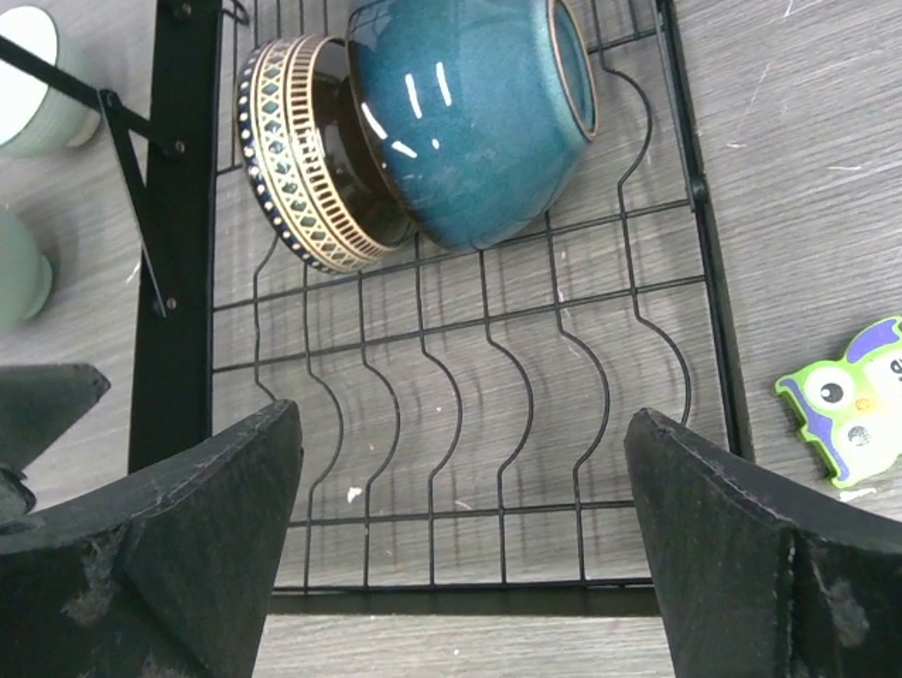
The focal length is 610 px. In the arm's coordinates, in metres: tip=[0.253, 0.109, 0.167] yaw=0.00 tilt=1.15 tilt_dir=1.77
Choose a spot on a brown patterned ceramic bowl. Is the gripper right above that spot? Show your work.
Brown patterned ceramic bowl: pixel (314, 156)
Where the gripper would land: (598, 454)
Error right in the image ~ -0.085 m
Error up in the image ~ 0.114 m
Image right, in the arm's axes = (cos(yaw), sin(yaw)) = (cos(0.00), sin(0.00)) = (1.000, 0.000)
Image up, in the arm's axes = (-sin(yaw), cos(yaw)) = (0.000, 1.000)
Move = error right * image right + error up * image up = -0.085 * (1.000, 0.000) + 0.114 * (0.000, 1.000) = (-0.085, 0.114) m
Target = tip + move = (0.253, 0.109) + (-0.085, 0.114) = (0.168, 0.223) m
Distance to move = sqrt((-0.085)**2 + 0.114**2) = 0.142 m
Lined up (within 0.02 m)? 0.142 >= 0.02, so no
